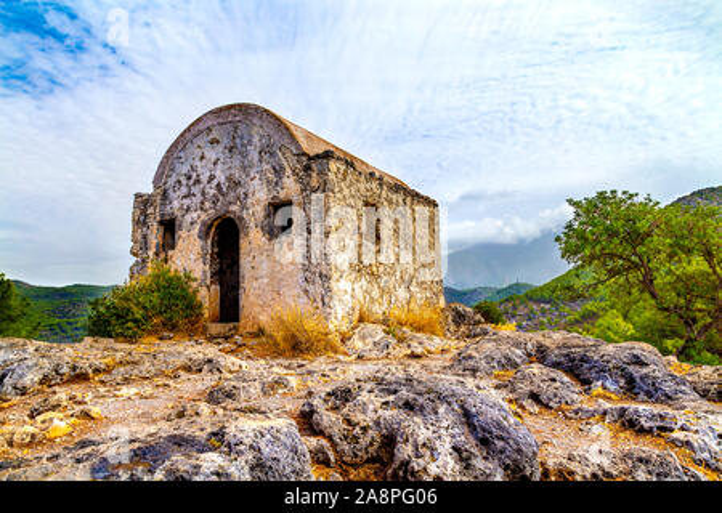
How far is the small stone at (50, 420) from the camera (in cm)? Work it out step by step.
Edges: (36, 421), (64, 417)
Real size ≈ 20.1 cm
Apparent size = sqrt((64 - 36)^2 + (421 - 417)^2) = 28 px
Focal length ≈ 380 px
Depth = focal length * real size / apparent size = 380 * 20.1 / 28 = 272.8 cm
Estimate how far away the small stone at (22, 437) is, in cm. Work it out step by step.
Edges: (5, 440), (41, 431)
Real size ≈ 22.9 cm
Apparent size = sqrt((41 - 5)^2 + (440 - 431)^2) = 37 px
Depth = focal length * real size / apparent size = 380 * 22.9 / 37 = 235.2 cm
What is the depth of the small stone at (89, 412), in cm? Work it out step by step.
Edges: (76, 411), (103, 415)
Real size ≈ 20.5 cm
Apparent size = sqrt((103 - 76)^2 + (415 - 411)^2) = 27 px
Depth = focal length * real size / apparent size = 380 * 20.5 / 27 = 288.5 cm
